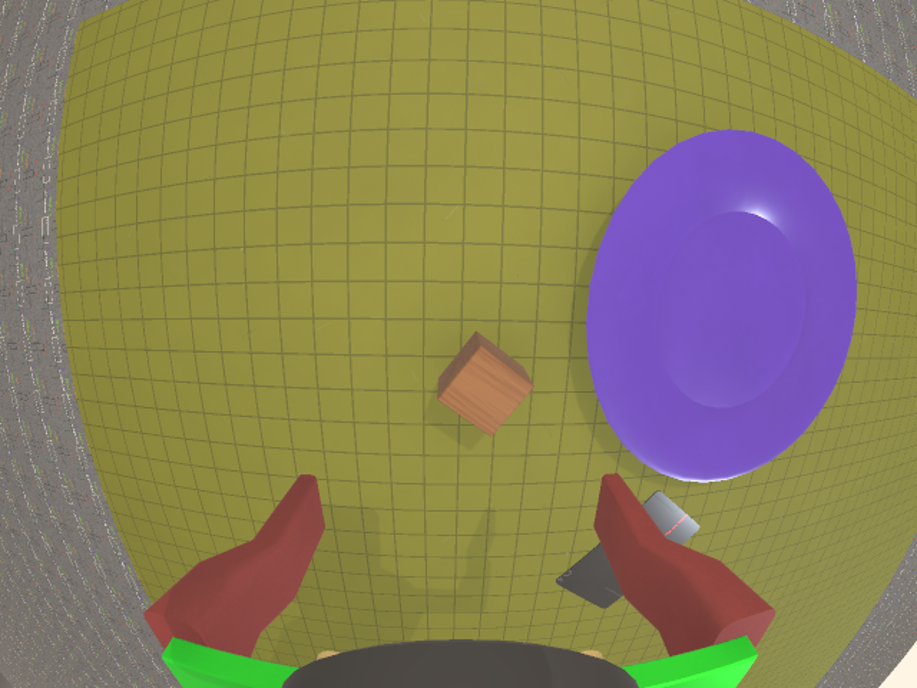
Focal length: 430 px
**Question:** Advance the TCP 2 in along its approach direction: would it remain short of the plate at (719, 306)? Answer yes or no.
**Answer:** yes

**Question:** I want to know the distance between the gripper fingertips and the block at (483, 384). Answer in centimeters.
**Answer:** 6.6 cm

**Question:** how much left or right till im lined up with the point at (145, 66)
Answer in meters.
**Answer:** left by 0.170 m

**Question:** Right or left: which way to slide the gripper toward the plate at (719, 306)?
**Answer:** right

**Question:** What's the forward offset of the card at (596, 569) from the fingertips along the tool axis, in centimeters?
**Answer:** 9.3 cm

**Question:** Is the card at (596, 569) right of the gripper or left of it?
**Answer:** right

